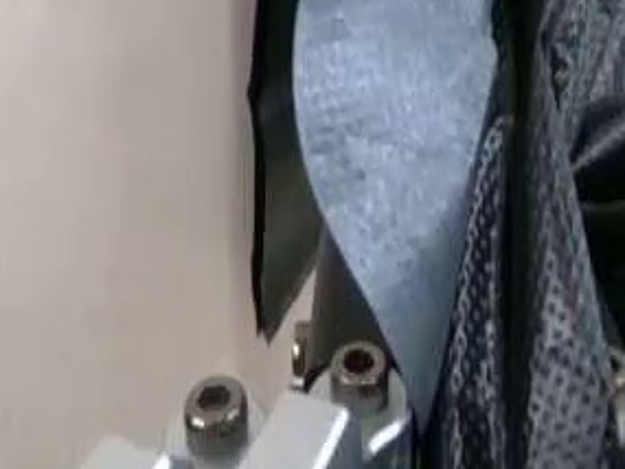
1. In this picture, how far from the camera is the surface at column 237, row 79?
15.5 in
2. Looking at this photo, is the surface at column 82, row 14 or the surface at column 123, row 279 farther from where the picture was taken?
The surface at column 123, row 279
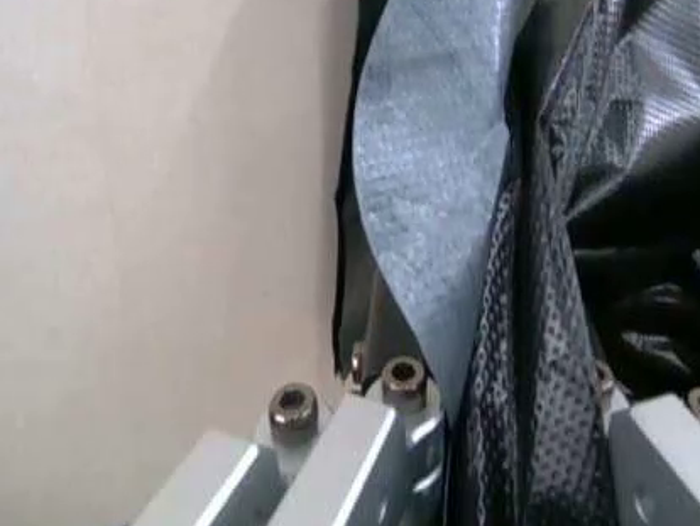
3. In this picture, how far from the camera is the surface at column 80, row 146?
13.8 in
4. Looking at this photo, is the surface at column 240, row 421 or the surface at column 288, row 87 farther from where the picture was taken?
The surface at column 240, row 421
